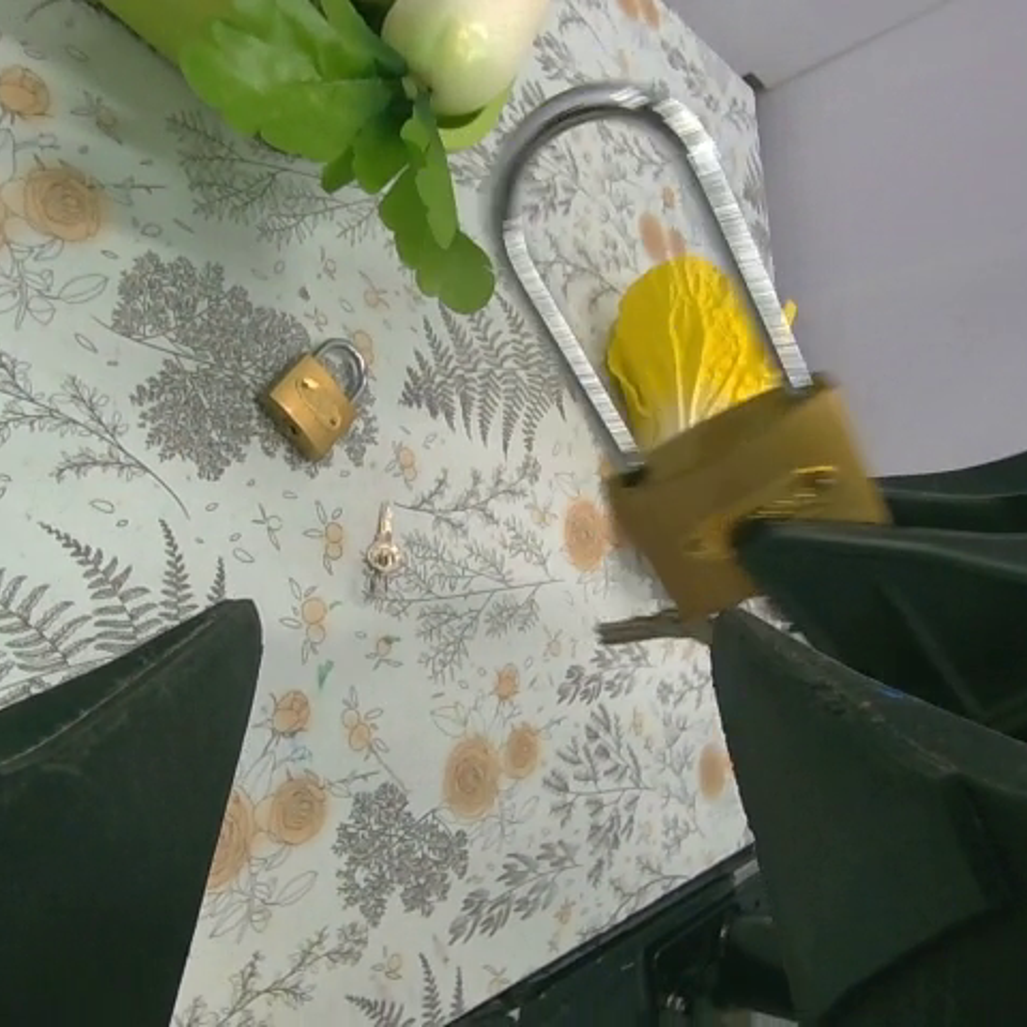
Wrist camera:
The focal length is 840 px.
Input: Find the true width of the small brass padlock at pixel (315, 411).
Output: 35 mm
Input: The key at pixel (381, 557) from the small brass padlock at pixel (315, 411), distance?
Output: 76 mm
